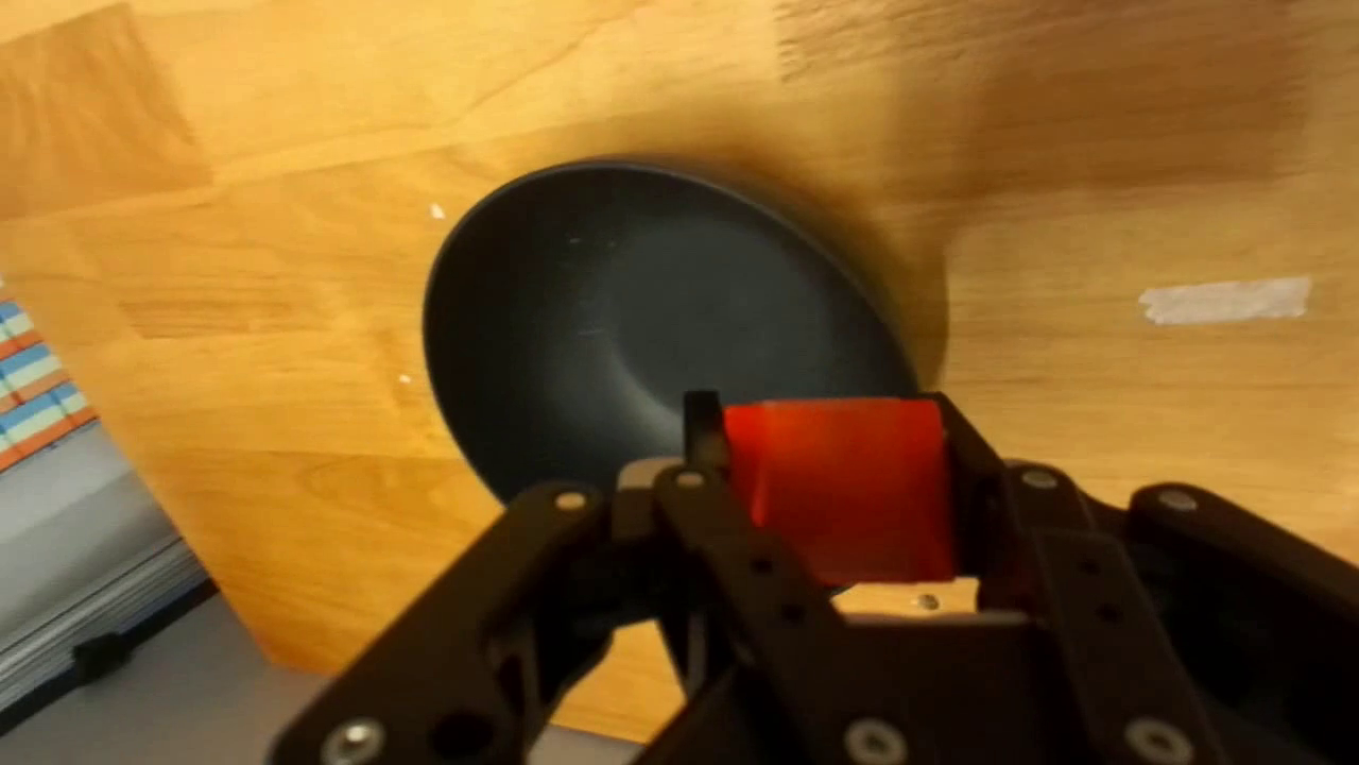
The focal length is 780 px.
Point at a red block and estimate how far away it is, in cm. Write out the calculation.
Pixel: (844, 490)
Opposite edges: (837, 399), (846, 586)
Span in the image = √((846 − 837)² + (586 − 399)²) = 187 px
Real span ≈ 3.5 cm
Depth = focal length × real span ÷ span in the image = 780 × 3.5 ÷ 187 = 14.6 cm
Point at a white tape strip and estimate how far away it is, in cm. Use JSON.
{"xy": [1226, 303], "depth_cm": 22.9}
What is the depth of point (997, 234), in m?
0.243
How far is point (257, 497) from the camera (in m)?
0.494
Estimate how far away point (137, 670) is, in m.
0.649
